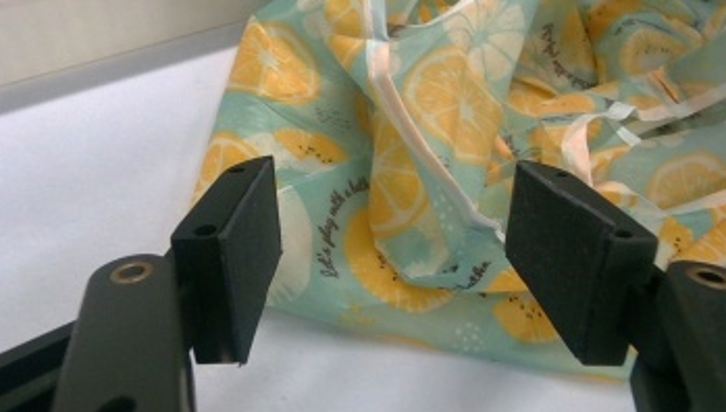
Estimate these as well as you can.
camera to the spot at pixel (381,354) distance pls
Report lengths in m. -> Around 0.157 meters.
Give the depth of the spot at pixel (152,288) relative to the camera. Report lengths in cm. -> Around 7.1 centimeters.
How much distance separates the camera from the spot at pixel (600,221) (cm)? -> Around 8.0 centimeters.
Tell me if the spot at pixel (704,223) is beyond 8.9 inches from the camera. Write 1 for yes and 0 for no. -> 0
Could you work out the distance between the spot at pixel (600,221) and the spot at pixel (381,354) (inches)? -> Around 3.8 inches.
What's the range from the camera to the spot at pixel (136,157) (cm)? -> Around 17.1 centimeters.
